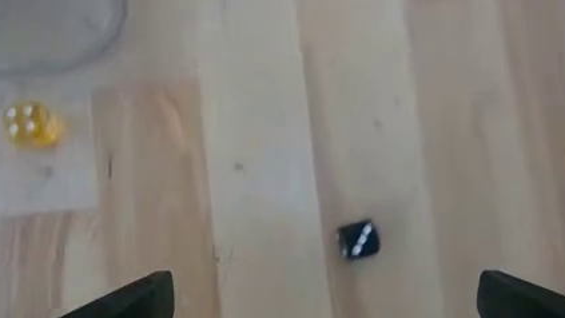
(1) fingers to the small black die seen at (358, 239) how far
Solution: 5.7 cm.
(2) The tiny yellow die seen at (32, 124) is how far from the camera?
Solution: Around 16.5 cm.
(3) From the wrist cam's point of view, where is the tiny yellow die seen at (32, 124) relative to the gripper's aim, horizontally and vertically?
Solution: Move the gripper 10.9 cm left and 3.0 cm up.
